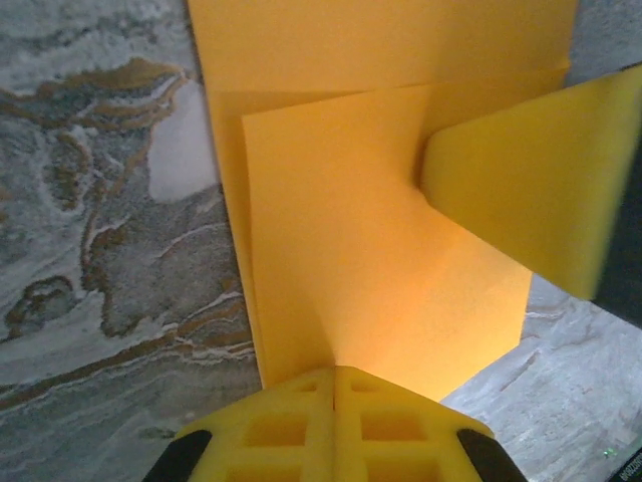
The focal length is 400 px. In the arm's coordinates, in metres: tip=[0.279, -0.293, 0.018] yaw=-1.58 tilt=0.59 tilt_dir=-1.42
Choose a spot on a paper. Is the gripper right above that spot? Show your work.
Paper: pixel (362, 280)
Going straight down, the gripper lands at: (325, 383)
Gap right in the image: about 0.009 m
Gap up in the image: about 0.027 m
Image right, in the arm's axes = (cos(yaw), sin(yaw)) = (cos(-1.58), sin(-1.58)) = (-0.009, -1.000)
Image up, in the arm's axes = (-sin(yaw), cos(yaw)) = (1.000, -0.009)
Move = gap right * image right + gap up * image up = 0.009 * (-0.009, -1.000) + 0.027 * (1.000, -0.009) = (0.027, -0.009) m
New position = tip + move = (0.279, -0.293) + (0.027, -0.009) = (0.306, -0.302) m
Distance to move = sqrt(0.027^2 + (-0.009)^2) = 0.028 m
Lined up (within 0.02 m)? 0.028 >= 0.02, so no
